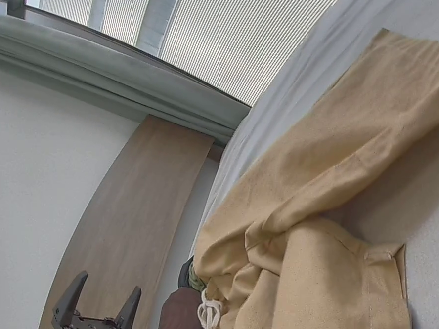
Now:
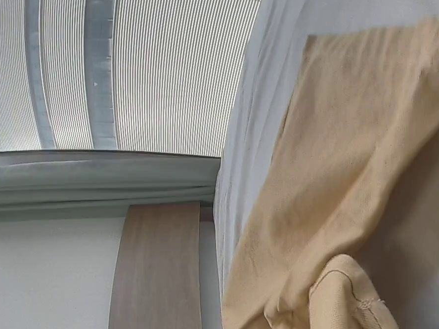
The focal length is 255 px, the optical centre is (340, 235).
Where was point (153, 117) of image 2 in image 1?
[203, 45]
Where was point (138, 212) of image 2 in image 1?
[153, 123]
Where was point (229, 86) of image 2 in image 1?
[288, 45]
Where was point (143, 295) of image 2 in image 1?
[126, 201]
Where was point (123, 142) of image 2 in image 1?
[165, 55]
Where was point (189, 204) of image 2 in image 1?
[203, 137]
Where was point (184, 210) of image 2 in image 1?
[196, 140]
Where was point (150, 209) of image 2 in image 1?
[165, 126]
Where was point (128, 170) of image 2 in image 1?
[161, 81]
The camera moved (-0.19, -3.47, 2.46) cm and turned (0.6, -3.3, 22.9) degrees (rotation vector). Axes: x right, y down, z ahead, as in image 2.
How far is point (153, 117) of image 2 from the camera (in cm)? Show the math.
Same point in image 1: (203, 45)
Lens distortion: too large to triangulate
Estimated depth ≈ 94.8 cm
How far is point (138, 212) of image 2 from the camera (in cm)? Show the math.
Same point in image 1: (153, 123)
Lens distortion: too large to triangulate
Estimated depth ≈ 110.1 cm
